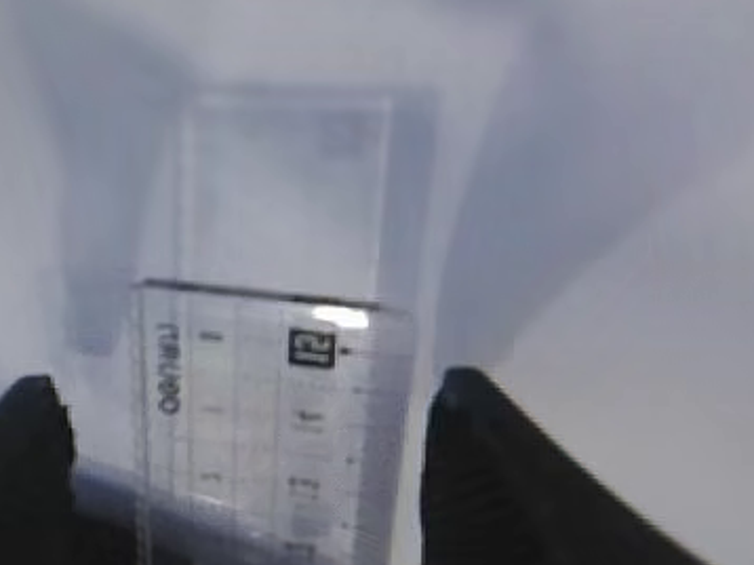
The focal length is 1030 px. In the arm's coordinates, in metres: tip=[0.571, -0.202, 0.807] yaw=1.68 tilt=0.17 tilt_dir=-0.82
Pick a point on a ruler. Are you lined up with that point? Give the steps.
Ruler: at (264, 439)
Where the gripper would land: (238, 402)
Error right in the picture ~ 0.003 m
Error up in the picture ~ 0.002 m
Picture right, in the arm's axes = (cos(yaw), sin(yaw)) = (cos(1.68), sin(1.68)) = (-0.109, 0.994)
Picture up, in the arm's axes = (-sin(yaw), cos(yaw)) = (-0.994, -0.109)
Move = error right * picture right + error up * picture up = 0.003 * (-0.109, 0.994) + 0.002 * (-0.994, -0.109) = (-0.002, 0.003) m
Goal = tip + move = (0.571, -0.202) + (-0.002, 0.003) = (0.569, -0.199) m
Distance to move = sqrt((-0.002)**2 + 0.003**2) = 0.004 m
Lined up (within 0.02 m)? 0.004 < 0.02, so yes
